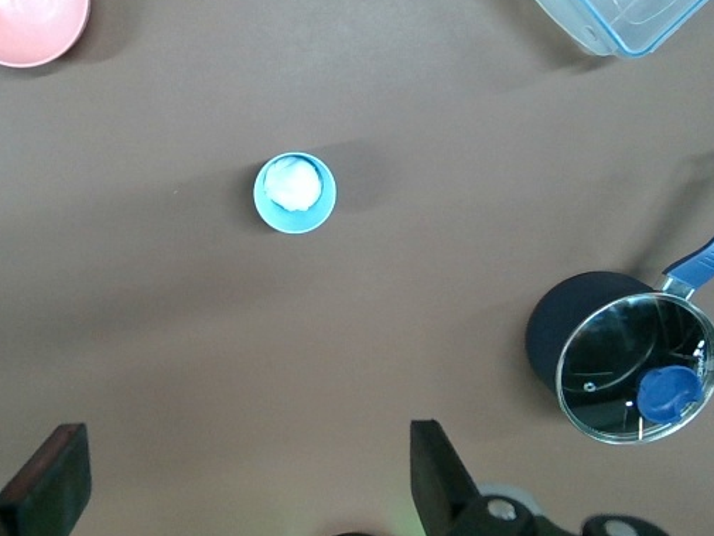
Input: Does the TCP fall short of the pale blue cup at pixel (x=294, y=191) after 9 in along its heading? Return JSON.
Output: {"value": true}
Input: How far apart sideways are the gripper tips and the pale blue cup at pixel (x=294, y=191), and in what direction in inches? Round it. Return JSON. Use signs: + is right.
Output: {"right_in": 1}
